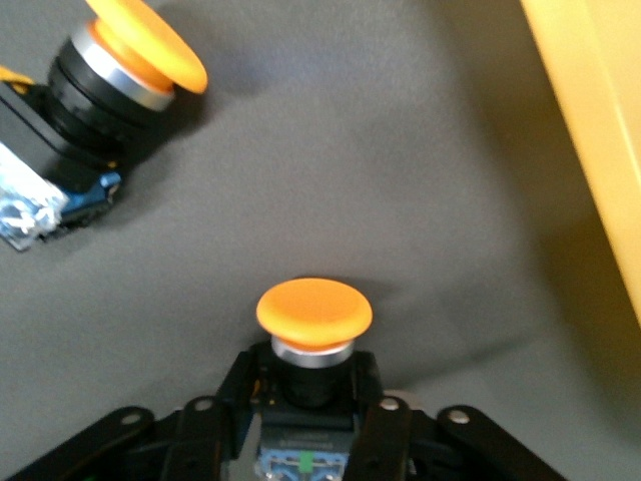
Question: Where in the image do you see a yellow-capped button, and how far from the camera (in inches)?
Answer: (312,312), 5 inches

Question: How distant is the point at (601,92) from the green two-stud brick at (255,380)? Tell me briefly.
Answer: I can't see the green two-stud brick here.

